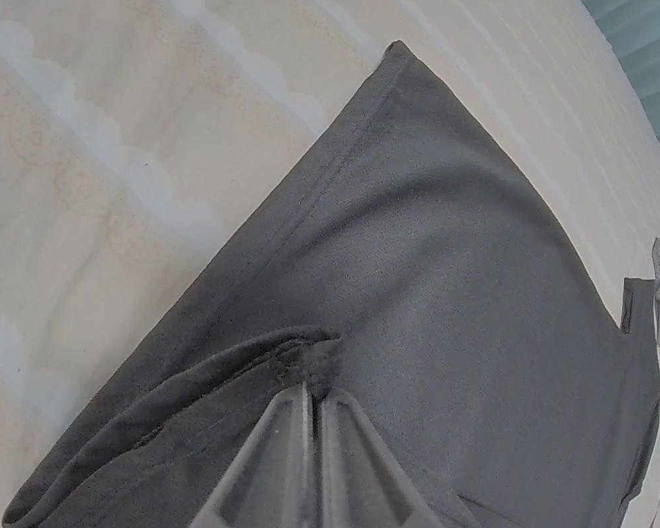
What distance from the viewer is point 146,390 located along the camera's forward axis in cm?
10.3

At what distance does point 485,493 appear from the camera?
0.18m

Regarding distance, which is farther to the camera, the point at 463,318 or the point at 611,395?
the point at 611,395

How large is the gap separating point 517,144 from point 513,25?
0.19 metres

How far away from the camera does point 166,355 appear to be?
0.359ft

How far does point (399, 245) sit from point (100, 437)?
0.476 feet

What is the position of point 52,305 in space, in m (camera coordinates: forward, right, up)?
(0.096, -0.092, -0.017)

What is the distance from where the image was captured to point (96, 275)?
105 mm

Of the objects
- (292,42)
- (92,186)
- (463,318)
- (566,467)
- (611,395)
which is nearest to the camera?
(92,186)

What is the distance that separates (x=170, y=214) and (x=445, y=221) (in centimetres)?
14.0

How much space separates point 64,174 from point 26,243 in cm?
2.8

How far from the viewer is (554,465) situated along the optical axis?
226 mm

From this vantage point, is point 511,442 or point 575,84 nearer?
point 511,442

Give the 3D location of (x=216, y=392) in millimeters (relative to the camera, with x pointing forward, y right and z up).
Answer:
(113, -38, -45)

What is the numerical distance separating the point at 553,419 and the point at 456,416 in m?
0.12

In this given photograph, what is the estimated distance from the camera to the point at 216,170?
0.13 meters

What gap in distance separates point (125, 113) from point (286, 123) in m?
0.07

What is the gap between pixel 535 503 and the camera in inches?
8.09

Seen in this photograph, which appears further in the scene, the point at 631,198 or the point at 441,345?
the point at 631,198

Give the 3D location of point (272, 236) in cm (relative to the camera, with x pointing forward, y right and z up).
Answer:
(13.7, -2.3, 1.1)

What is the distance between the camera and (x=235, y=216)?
0.13m

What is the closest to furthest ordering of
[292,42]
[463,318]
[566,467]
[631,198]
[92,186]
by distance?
[92,186] < [292,42] < [463,318] < [566,467] < [631,198]

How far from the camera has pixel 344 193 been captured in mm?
156
